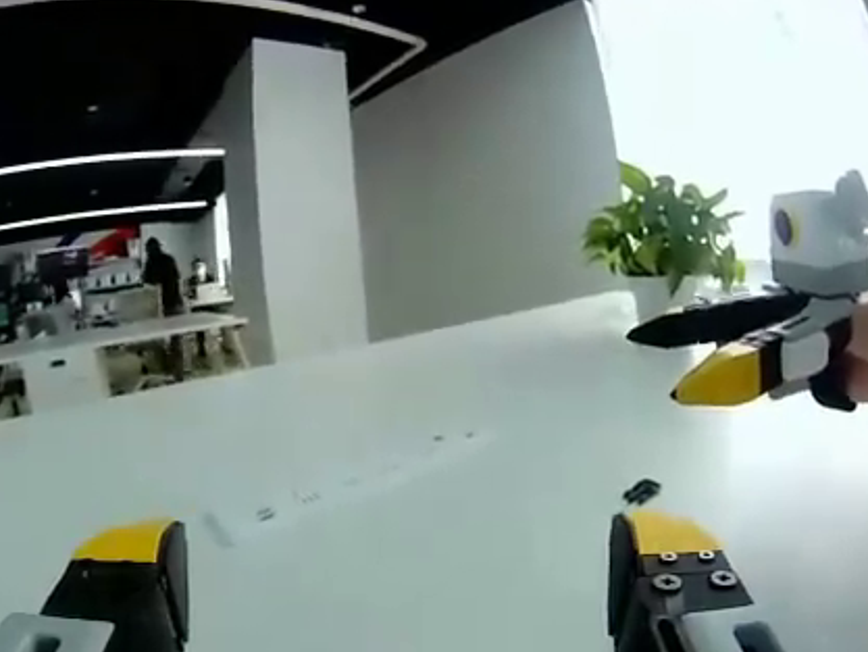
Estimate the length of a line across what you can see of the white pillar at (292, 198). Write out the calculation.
Physical size ≈ 85.0 cm
Opposite edges: (230, 204), (354, 193)
Size in pixels = √((354 − 230)² + (204 − 193)²) = 124 px
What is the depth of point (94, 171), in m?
4.280
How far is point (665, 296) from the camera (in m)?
0.692
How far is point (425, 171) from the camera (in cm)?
311.0
